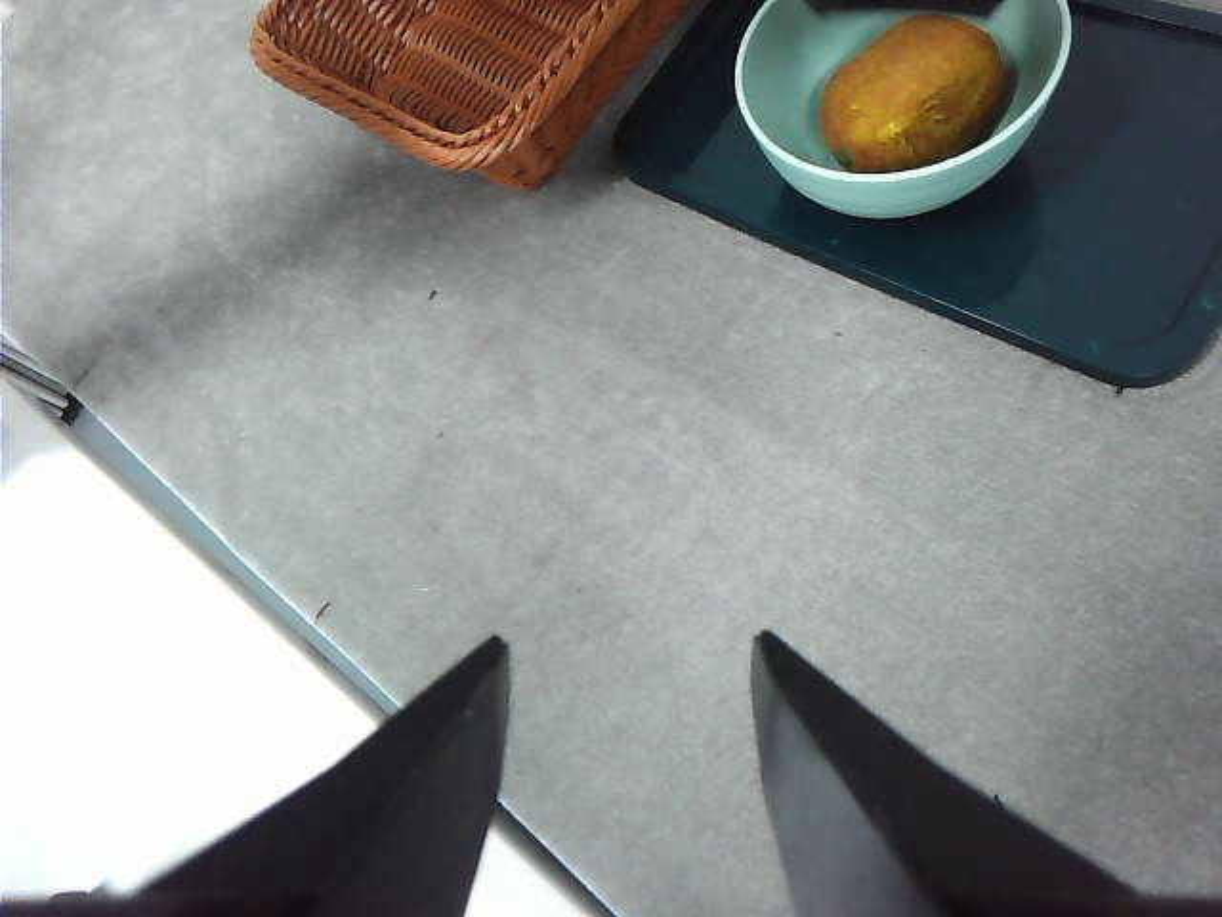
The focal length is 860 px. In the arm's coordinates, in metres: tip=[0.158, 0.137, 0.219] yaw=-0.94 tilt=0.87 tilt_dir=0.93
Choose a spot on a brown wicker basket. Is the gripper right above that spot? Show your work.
Brown wicker basket: at (489, 86)
Where the gripper would land: (818, 784)
Offset right in the picture ≈ -0.135 m
Offset up in the picture ≈ 0.343 m
Picture right, in the arm's axes = (cos(yaw), sin(yaw)) = (cos(-0.94), sin(-0.94)) = (0.590, -0.808)
Picture up, in the arm's axes = (-sin(yaw), cos(yaw)) = (0.808, 0.590)
Move = offset right * picture right + offset up * picture up = -0.135 * (0.590, -0.808) + 0.343 * (0.808, 0.590) = (0.197, 0.311) m
Goal = tip + move = (0.158, 0.137) + (0.197, 0.311) = (0.355, 0.448) m
Length of the move = sqrt(0.197^2 + 0.311^2) = 0.368 m
Lined up (within 0.02 m)? 0.368 >= 0.02, so no
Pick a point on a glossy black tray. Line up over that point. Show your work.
Glossy black tray: at (1083, 256)
Where the gripper would land: (818, 784)
Offset right in the picture ≈ 0.118 m
Offset up in the picture ≈ 0.187 m
Picture right, in the arm's axes = (cos(yaw), sin(yaw)) = (cos(-0.94), sin(-0.94)) = (0.590, -0.808)
Picture up, in the arm's axes = (-sin(yaw), cos(yaw)) = (0.808, 0.590)
Move = offset right * picture right + offset up * picture up = 0.118 * (0.590, -0.808) + 0.187 * (0.808, 0.590) = (0.221, 0.015) m
Goal = tip + move = (0.158, 0.137) + (0.221, 0.015) = (0.379, 0.152) m
Length of the move = sqrt(0.221^2 + 0.015^2) = 0.222 m
Already lined up (within 0.02 m)? 0.222 >= 0.02, so no
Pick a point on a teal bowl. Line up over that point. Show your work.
Teal bowl: at (795, 46)
Where the gripper would land: (818, 784)
Offset right in the picture ≈ 0.023 m, after correcting for the viewing angle (in raw pixels, the point is left of the landing spot)
Offset up in the picture ≈ 0.287 m
Picture right, in the arm's axes = (cos(yaw), sin(yaw)) = (cos(-0.94), sin(-0.94)) = (0.590, -0.808)
Picture up, in the arm's axes = (-sin(yaw), cos(yaw)) = (0.808, 0.590)
Move = offset right * picture right + offset up * picture up = 0.023 * (0.590, -0.808) + 0.287 * (0.808, 0.590) = (0.245, 0.151) m
Goal = tip + move = (0.158, 0.137) + (0.245, 0.151) = (0.403, 0.288) m
Length of the move = sqrt(0.245^2 + 0.151^2) = 0.288 m
Already lined up (within 0.02 m)? 0.288 >= 0.02, so no
